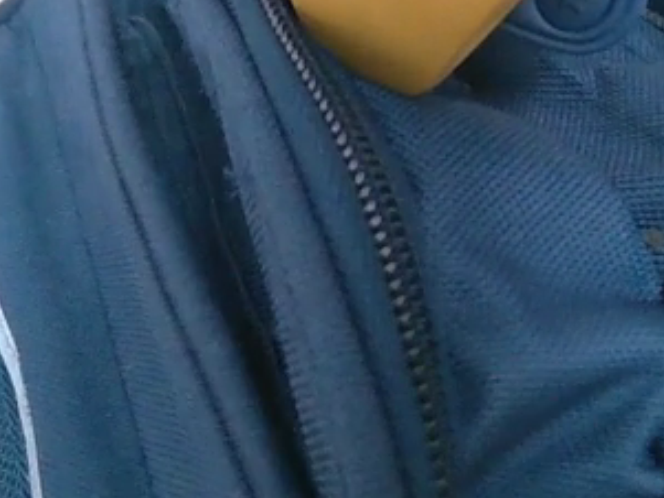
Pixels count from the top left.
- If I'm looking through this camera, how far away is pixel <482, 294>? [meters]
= 0.103
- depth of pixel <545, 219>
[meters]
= 0.107
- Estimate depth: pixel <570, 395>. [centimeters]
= 10.3
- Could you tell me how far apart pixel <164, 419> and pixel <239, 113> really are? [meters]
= 0.039
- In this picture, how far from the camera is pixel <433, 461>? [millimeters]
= 86
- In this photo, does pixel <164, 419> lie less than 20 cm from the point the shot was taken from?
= Yes.
